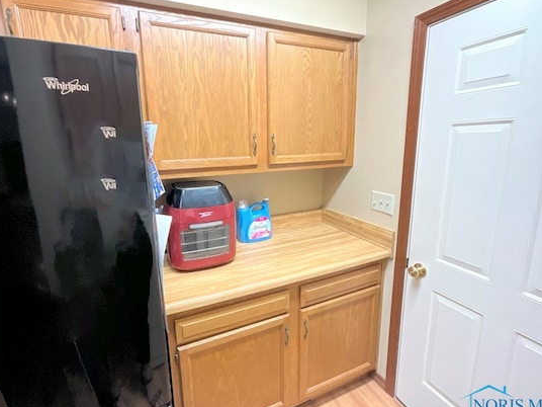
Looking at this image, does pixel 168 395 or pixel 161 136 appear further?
pixel 161 136

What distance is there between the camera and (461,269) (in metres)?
1.28

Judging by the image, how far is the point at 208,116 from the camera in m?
1.27

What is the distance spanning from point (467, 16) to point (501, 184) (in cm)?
65

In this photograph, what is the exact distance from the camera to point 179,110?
1.20 metres

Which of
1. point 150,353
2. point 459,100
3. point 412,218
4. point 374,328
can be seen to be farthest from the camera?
point 374,328

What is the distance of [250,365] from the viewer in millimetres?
1318

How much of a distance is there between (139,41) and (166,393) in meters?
1.29

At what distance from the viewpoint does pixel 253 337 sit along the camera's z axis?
1.29m

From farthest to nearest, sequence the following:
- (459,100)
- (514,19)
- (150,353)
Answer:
1. (459,100)
2. (514,19)
3. (150,353)

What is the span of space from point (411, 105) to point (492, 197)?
20.3 inches

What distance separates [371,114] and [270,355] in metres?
1.34

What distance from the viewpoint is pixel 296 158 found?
1538 millimetres

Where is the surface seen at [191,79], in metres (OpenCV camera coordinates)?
(-0.35, -0.55, 1.20)

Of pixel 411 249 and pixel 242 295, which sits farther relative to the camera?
pixel 411 249

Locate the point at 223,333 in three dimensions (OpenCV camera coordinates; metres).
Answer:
(-0.20, 0.55, 1.21)

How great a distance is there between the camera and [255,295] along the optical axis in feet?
4.06

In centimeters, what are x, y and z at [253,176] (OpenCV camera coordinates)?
(-12, -17, 176)

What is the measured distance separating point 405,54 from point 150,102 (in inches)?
47.0

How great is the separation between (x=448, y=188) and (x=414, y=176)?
159 mm

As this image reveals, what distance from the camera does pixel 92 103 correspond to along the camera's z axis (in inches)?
24.8

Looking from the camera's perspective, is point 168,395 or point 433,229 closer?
point 168,395

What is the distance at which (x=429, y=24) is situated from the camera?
1225mm
